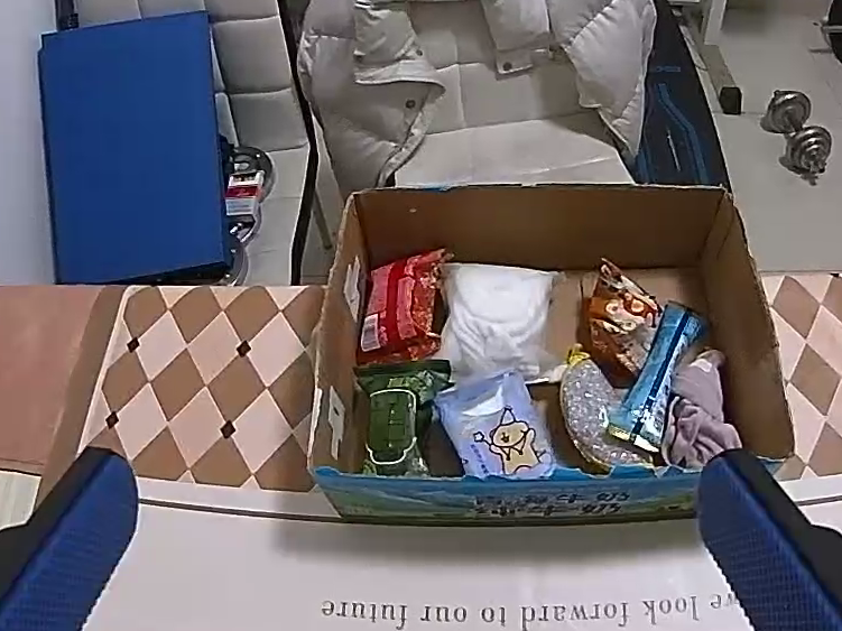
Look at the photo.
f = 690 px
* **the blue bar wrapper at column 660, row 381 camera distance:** 51.2 cm
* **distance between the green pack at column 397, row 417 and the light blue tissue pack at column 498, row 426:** 7.6 cm
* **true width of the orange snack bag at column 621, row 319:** 6.4 cm
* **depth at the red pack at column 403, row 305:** 57.4 cm
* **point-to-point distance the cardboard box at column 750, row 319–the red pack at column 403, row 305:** 28.6 cm
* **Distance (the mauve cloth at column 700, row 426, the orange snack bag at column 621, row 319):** 11.1 cm
